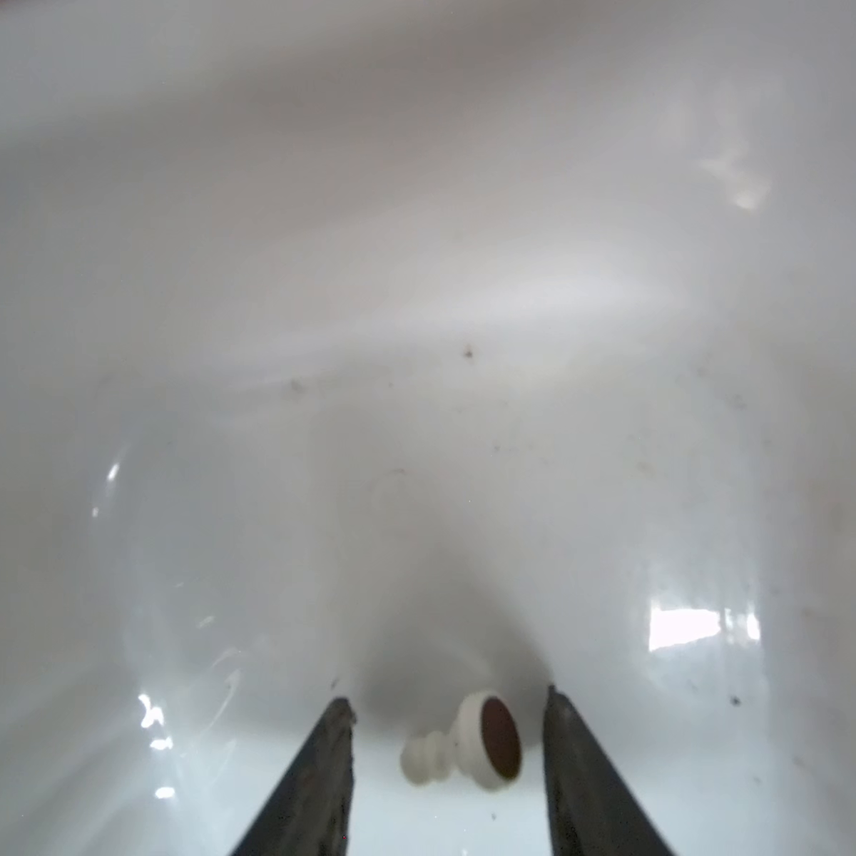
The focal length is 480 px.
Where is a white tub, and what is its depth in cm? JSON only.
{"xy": [356, 349], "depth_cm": 8.9}
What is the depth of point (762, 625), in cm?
8.9
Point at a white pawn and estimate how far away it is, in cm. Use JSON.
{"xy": [479, 747], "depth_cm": 9.2}
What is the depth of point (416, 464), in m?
0.092
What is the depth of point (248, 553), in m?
0.101
